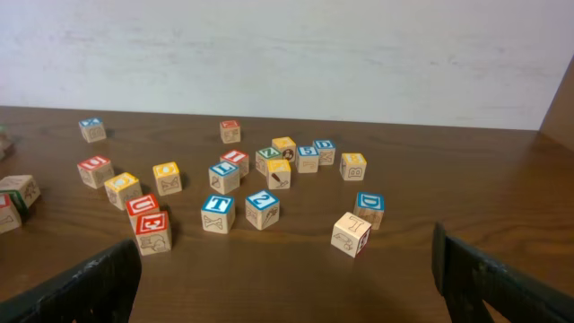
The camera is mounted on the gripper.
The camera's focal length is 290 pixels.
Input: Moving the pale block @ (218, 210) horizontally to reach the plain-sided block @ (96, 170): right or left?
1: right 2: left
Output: 2
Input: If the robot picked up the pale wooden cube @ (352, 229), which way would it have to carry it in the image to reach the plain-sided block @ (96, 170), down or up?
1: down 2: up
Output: 2
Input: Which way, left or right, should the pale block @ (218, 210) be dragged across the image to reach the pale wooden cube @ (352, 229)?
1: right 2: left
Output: 1
